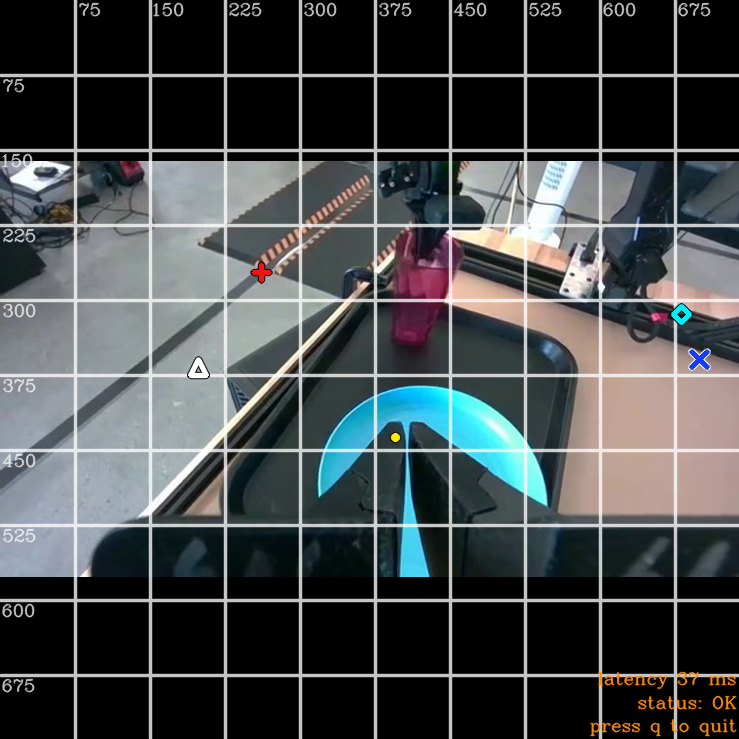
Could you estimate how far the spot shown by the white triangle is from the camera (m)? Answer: 1.689 m
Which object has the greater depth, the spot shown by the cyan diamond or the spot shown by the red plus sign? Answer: The spot shown by the red plus sign
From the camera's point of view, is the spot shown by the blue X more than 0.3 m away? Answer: Yes
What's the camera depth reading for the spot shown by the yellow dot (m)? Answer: 0.092 m
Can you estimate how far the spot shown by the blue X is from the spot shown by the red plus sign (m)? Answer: 2.015 m
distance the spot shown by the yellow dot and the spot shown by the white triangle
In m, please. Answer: 1.785 m
